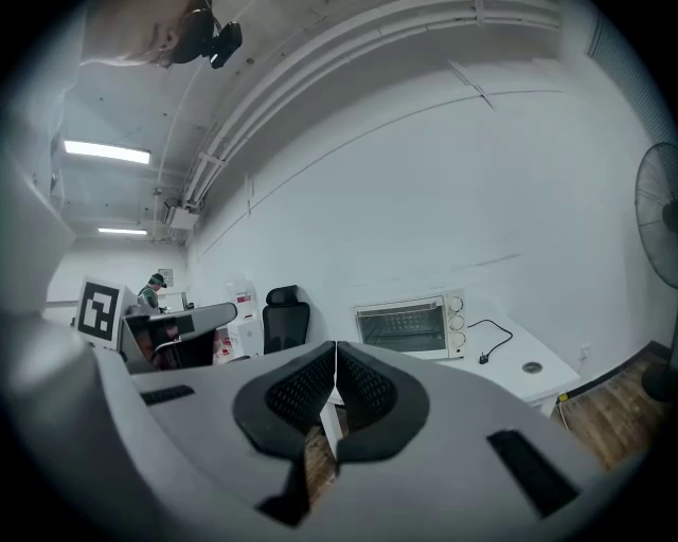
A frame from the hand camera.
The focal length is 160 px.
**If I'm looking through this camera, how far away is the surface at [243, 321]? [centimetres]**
149.5

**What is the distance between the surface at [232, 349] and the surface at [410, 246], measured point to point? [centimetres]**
206.7

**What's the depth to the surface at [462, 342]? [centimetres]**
42.8

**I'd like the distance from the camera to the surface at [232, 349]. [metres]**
1.519

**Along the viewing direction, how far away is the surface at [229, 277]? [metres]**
2.059

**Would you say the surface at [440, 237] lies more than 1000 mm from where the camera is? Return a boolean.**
false

